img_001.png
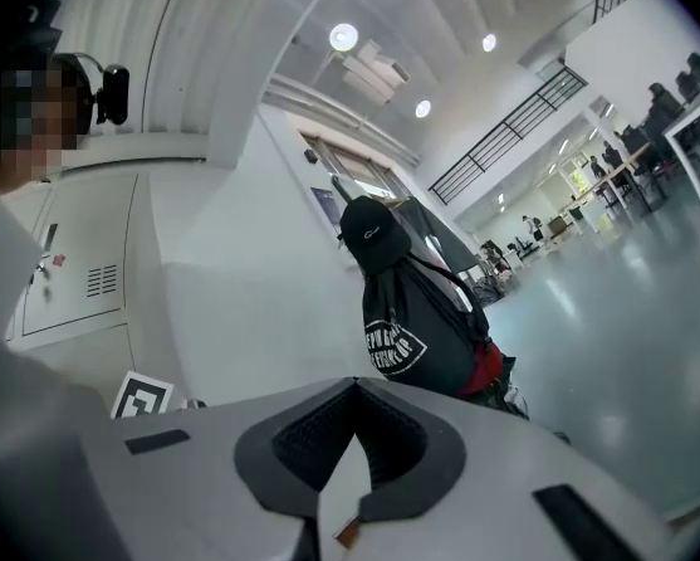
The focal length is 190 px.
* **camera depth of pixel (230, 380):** 0.59 m
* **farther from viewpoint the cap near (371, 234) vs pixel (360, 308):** pixel (360, 308)
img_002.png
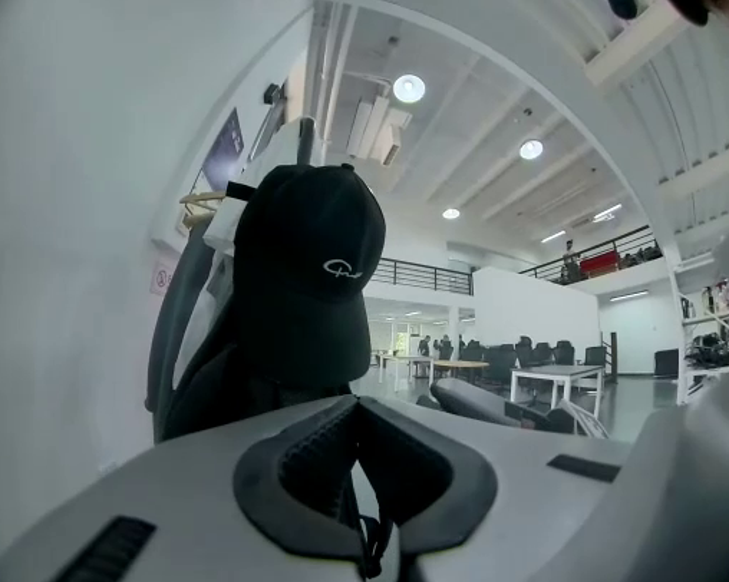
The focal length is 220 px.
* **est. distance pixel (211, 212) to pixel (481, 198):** 7.85 m
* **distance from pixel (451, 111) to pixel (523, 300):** 4.98 m
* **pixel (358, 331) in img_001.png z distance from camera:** 1.10 m
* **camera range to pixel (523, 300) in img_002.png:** 5.14 m
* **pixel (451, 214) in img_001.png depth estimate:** 5.10 m
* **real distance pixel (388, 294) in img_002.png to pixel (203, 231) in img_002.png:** 5.74 m
